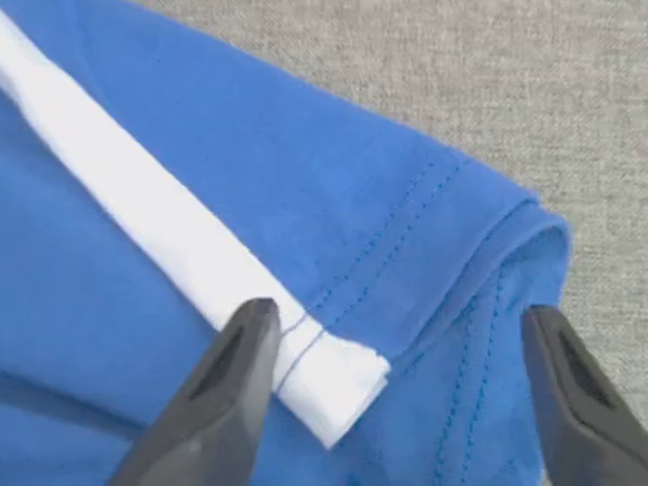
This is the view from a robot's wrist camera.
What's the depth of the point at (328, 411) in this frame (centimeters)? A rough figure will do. I'd estimate 11 cm.
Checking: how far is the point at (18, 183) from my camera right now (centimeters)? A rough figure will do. Looks like 13 cm.
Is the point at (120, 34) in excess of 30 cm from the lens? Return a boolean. False
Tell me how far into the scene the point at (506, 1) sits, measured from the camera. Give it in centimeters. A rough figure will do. Close to 14 cm.
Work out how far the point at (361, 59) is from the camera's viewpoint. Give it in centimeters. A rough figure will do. Close to 14 cm.
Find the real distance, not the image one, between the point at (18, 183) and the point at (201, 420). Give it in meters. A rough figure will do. I'd say 0.08 m.
